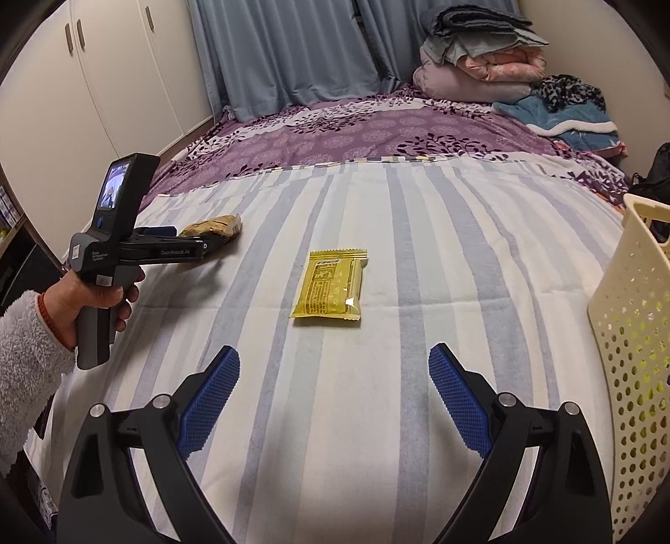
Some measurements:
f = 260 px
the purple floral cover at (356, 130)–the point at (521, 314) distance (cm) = 77.9
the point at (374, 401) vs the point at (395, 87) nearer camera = point at (374, 401)
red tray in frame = N
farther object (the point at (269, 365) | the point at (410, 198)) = point at (410, 198)
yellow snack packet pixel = (331, 287)
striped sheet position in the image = (419, 234)
